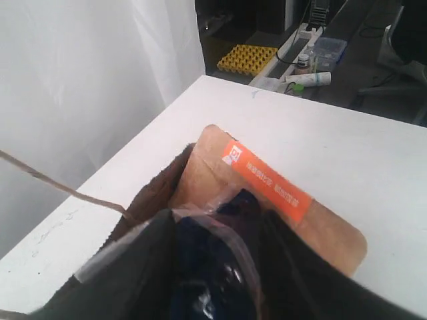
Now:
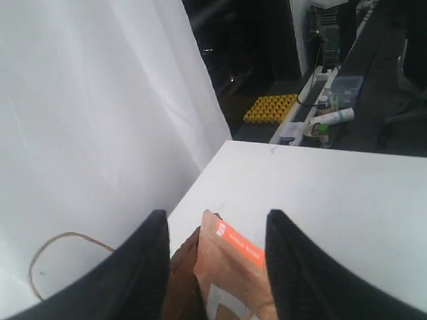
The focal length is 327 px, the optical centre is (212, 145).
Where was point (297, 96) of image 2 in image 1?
[277, 50]
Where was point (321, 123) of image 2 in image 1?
[296, 82]
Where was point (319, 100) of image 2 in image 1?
[299, 58]
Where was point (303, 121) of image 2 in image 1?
[278, 77]
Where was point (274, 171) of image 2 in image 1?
[253, 116]
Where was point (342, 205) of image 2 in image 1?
[326, 164]
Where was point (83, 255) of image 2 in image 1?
[8, 179]
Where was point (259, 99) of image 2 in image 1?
[237, 46]
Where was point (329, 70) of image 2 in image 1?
[313, 29]
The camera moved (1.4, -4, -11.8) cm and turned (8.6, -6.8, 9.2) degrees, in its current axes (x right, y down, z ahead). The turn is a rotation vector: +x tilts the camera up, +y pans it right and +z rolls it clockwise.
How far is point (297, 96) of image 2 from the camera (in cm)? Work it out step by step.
Same point in image 1: (277, 50)
Lens distortion: small
Without the rotation = (277, 50) rotated by (-8.6, 6.8, -9.2) degrees = (303, 87)
Disparity in y = 87 - 96 = -9 px, too small to triangulate
Estimated depth: about 253.6 cm
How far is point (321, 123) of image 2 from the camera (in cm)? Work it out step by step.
Same point in image 1: (296, 82)
Lens distortion: small
Without the rotation = (296, 82) rotated by (-8.6, 6.8, -9.2) degrees = (329, 114)
Disparity in y = 114 - 123 = -9 px, too small to triangulate
Estimated depth: about 209.2 cm
